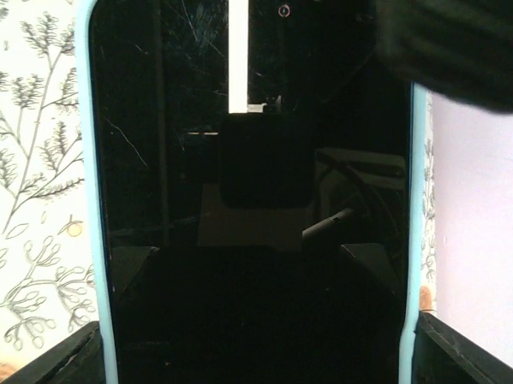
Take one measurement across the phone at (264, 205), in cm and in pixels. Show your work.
Real size: about 7.0 cm
Edge pixels: (89, 205), (408, 205)
Size in pixels = 408 - 89 = 319 px
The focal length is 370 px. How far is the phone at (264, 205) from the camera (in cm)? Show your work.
Distance from the camera = focal length * real size / size in pixels = 370 * 7.0 / 319 = 8.1 cm
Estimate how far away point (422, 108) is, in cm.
7.9
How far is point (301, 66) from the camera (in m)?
0.080
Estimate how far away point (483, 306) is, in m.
0.405
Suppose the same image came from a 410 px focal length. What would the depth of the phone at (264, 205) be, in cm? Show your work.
Distance from the camera = focal length * real size / size in pixels = 410 * 7.0 / 319 = 9.0 cm
